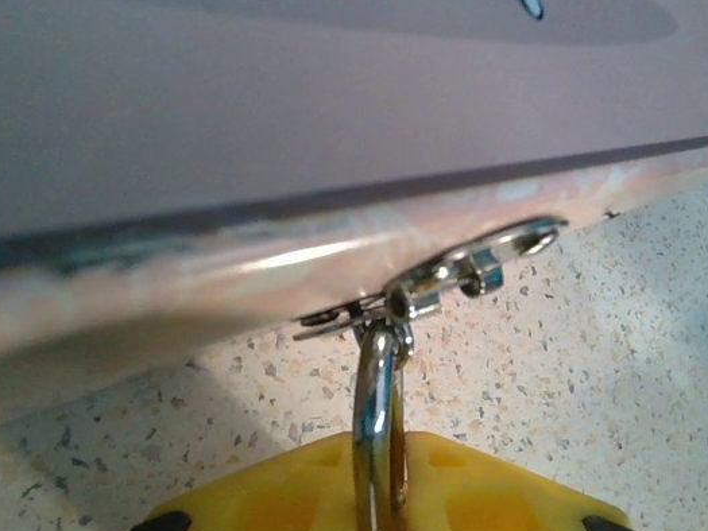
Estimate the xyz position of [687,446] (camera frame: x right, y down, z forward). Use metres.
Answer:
(0.124, 0.068, 0.189)

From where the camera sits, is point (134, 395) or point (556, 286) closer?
point (134, 395)

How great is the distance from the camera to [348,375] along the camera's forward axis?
125 mm

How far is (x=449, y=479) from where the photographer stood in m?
0.071

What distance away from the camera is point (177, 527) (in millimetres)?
62

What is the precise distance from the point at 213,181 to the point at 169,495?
8.6 centimetres

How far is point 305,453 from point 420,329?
6.7cm

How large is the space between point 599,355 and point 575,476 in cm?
4.5

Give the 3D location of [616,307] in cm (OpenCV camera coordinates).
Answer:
(9.9, 1.6, 19.3)

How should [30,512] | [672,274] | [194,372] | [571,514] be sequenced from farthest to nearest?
[672,274]
[194,372]
[30,512]
[571,514]

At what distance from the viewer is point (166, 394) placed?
0.104 metres

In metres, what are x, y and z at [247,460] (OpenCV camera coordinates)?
(-0.022, 0.040, 0.108)

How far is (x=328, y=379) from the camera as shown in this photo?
0.123m

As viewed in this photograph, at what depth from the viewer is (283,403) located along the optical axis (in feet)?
0.378

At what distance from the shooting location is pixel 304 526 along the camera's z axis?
0.068m

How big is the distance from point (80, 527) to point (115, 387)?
0.078 ft

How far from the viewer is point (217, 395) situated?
109 mm

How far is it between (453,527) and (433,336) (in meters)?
0.082

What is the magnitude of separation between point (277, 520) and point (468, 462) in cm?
2.8

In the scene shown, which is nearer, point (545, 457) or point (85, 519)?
point (85, 519)

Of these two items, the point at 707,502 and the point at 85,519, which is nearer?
the point at 85,519

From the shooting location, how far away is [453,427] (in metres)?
0.137

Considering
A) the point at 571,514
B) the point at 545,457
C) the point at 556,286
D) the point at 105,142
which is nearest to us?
the point at 105,142
